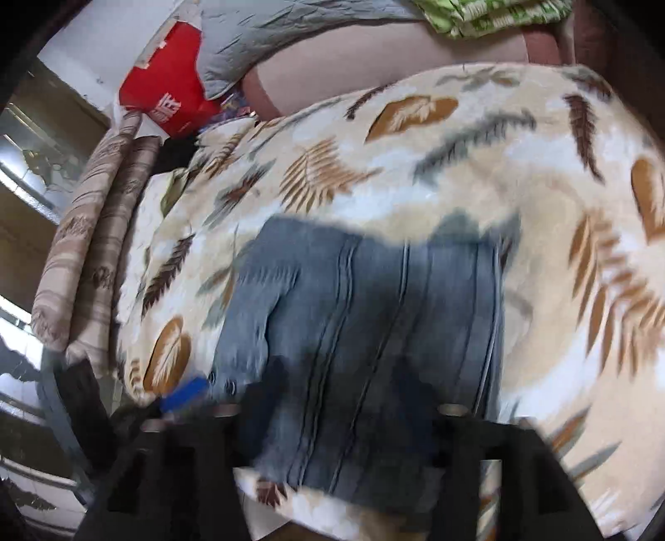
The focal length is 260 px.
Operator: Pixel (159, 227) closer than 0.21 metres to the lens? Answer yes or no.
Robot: No
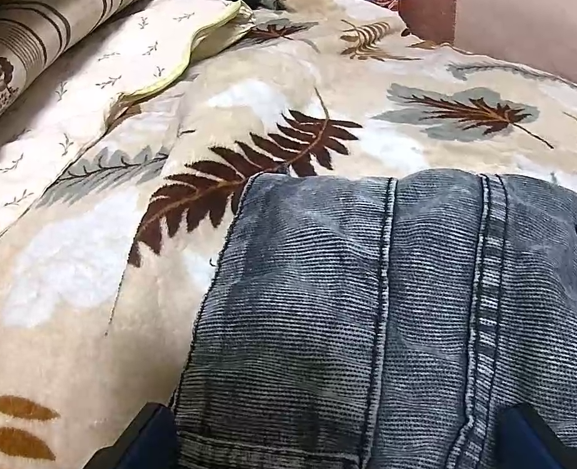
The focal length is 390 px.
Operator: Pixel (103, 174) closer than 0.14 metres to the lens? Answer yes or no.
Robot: No
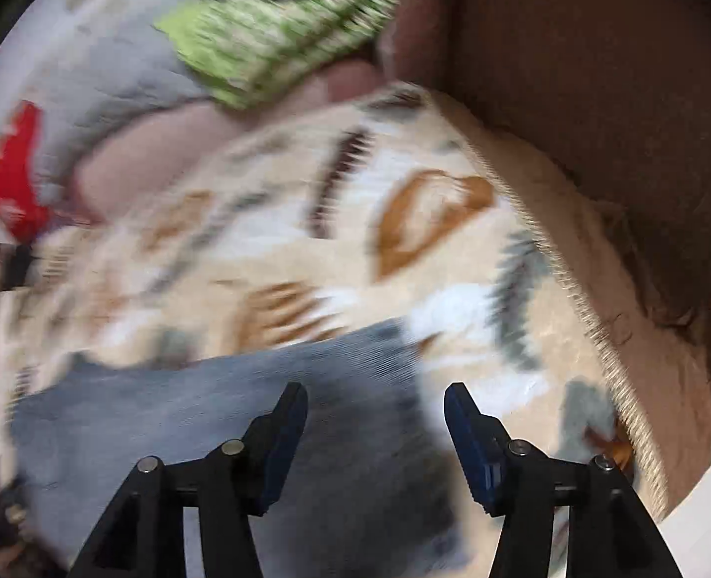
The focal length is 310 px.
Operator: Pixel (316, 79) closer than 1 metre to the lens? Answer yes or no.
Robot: Yes
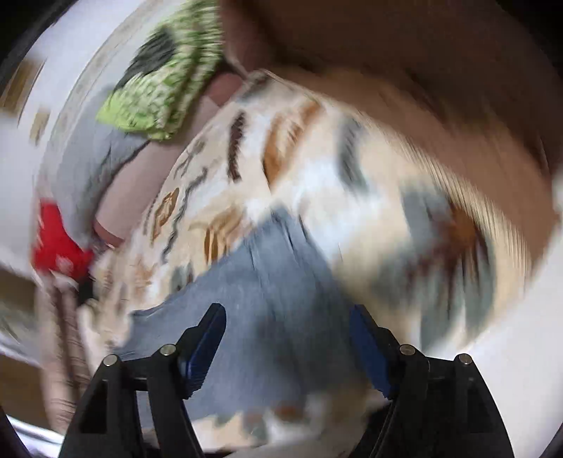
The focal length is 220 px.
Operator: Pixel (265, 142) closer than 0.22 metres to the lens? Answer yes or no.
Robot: No
